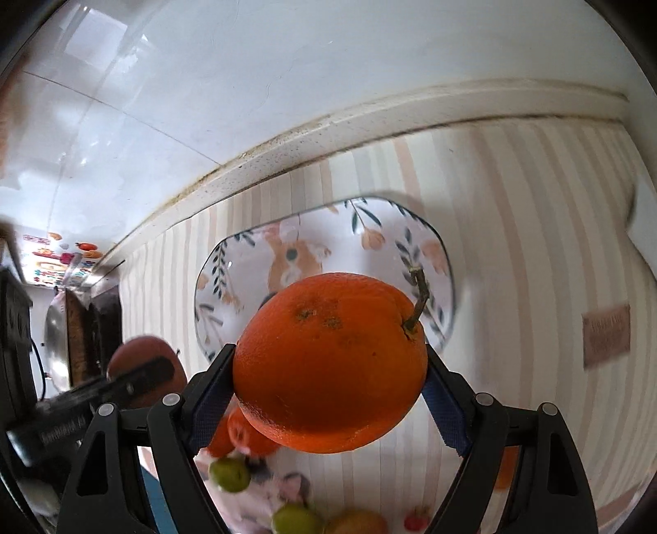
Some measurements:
Find an orange. Give the pixel, then the depth in mm. Format: JSON
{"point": [329, 362], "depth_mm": 76}
